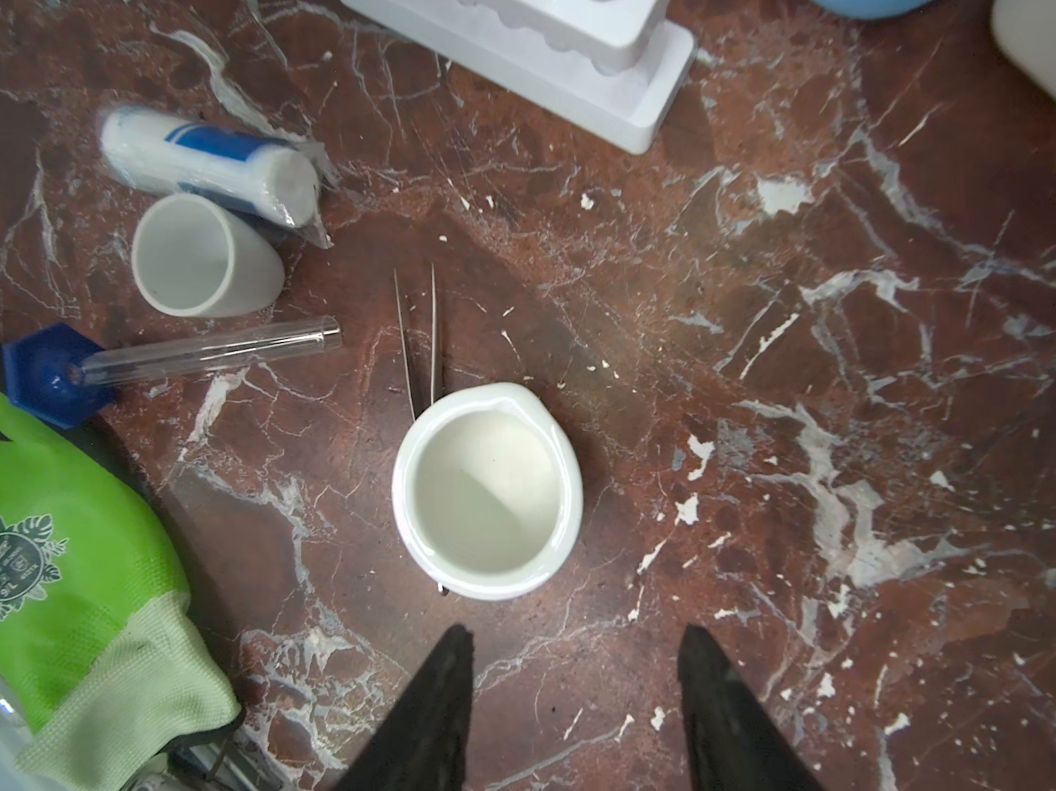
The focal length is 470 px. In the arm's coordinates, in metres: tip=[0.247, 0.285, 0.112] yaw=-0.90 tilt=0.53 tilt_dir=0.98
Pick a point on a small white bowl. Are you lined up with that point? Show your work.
Small white bowl: pixel (489, 490)
Spot straight below the gripper: (608, 517)
Gap right in the picture ≈ -0.046 m
Gap up in the picture ≈ 0.012 m
Picture right, in the arm's axes = (cos(yaw), sin(yaw)) = (cos(-0.90), sin(-0.90)) = (0.622, -0.783)
Picture up, in the arm's axes = (-sin(yaw), cos(yaw)) = (0.783, 0.622)
Move = gap right * picture right + gap up * picture up = -0.046 * (0.622, -0.783) + 0.012 * (0.783, 0.622) = (-0.019, 0.043) m
Target = tip + move = (0.247, 0.285) + (-0.019, 0.043) = (0.228, 0.328) m
Length of the move = sqrt((-0.019)^2 + 0.043^2) = 0.047 m
Lined up (within 0.02 m)? 0.047 >= 0.02, so no
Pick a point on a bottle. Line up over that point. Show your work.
Bottle: pixel (210, 163)
Spot straight below the gripper: (608, 517)
Gap right in the picture ≈ -0.155 m
Gap up in the picture ≈ 0.137 m
Picture right, in the arm's axes = (cos(yaw), sin(yaw)) = (cos(-0.90), sin(-0.90)) = (0.622, -0.783)
Picture up, in the arm's axes = (-sin(yaw), cos(yaw)) = (0.783, 0.622)
Move = gap right * picture right + gap up * picture up = -0.155 * (0.622, -0.783) + 0.137 * (0.783, 0.622) = (0.011, 0.207) m
Target = tip + move = (0.247, 0.285) + (0.011, 0.207) = (0.258, 0.492) m
Length of the move = sqrt(0.011^2 + 0.207^2) = 0.207 m
Already lined up (within 0.02 m)? 0.207 >= 0.02, so no
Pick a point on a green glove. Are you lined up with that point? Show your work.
Green glove: pixel (56, 538)
Spot straight below the gripper: (608, 517)
Gap right in the picture ≈ -0.251 m
Gap up in the picture ≈ -0.011 m
Picture right, in the arm's axes = (cos(yaw), sin(yaw)) = (cos(-0.90), sin(-0.90)) = (0.622, -0.783)
Picture up, in the arm's axes = (-sin(yaw), cos(yaw)) = (0.783, 0.622)
Move = gap right * picture right + gap up * picture up = -0.251 * (0.622, -0.783) + (-0.011) * (0.783, 0.622) = (-0.165, 0.190) m
Target = tip + move = (0.247, 0.285) + (-0.165, 0.190) = (0.082, 0.475) m
Length of the move = sqrt((-0.165)^2 + 0.190^2) = 0.252 m
Lined up (within 0.02 m)? 0.252 >= 0.02, so no
